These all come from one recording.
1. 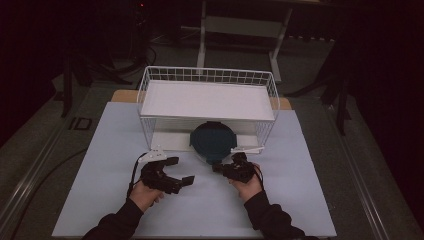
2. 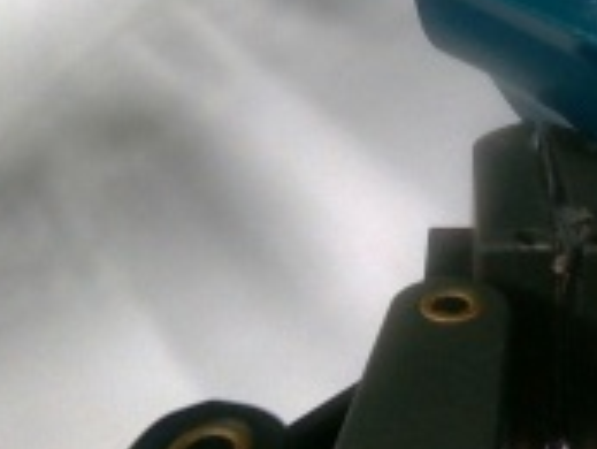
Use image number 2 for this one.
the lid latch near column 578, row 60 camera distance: 3 inches
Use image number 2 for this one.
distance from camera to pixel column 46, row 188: 11 inches
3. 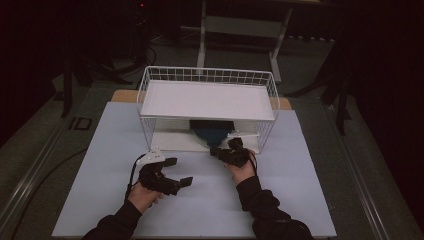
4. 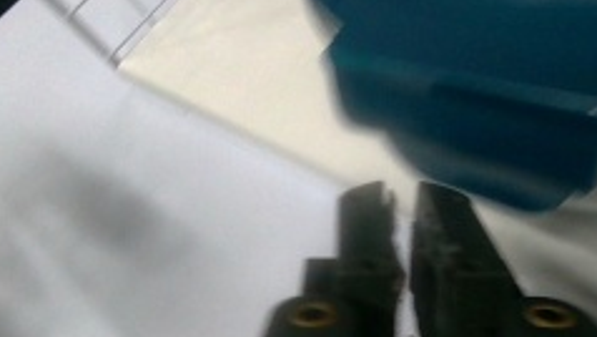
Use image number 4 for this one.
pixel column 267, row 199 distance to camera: 8 inches
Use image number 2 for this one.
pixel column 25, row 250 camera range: 10 inches
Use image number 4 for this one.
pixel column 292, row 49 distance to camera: 9 inches
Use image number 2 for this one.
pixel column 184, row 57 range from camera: 10 inches
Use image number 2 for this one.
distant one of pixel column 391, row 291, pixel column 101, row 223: pixel column 101, row 223
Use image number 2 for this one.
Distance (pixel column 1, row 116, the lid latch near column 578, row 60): 11 inches
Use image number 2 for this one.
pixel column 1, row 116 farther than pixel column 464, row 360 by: 10 inches
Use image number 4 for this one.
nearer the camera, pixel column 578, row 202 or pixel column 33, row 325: pixel column 578, row 202
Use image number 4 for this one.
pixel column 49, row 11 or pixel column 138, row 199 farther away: pixel column 49, row 11
